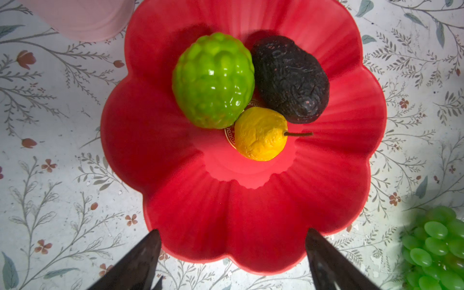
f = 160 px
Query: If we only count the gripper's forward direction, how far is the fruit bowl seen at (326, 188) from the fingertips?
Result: Approximately 7.9 cm
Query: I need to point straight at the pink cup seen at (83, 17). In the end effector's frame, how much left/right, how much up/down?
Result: 12.3 cm to the left, 11.6 cm up
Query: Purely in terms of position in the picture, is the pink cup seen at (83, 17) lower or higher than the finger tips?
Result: Higher
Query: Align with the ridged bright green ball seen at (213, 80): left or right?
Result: Left
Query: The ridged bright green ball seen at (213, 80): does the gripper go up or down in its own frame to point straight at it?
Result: Up
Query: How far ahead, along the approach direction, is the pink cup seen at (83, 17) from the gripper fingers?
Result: Approximately 10.8 cm
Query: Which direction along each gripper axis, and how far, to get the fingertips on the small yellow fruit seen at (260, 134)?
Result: 2.6 cm to the right, 3.3 cm up, 6.7 cm forward
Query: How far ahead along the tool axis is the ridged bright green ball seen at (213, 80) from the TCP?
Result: Approximately 5.8 cm
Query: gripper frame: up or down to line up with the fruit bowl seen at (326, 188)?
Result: Down
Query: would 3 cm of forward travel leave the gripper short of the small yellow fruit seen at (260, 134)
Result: Yes
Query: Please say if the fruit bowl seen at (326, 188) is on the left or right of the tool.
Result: Right
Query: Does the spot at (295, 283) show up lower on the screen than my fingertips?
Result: Yes
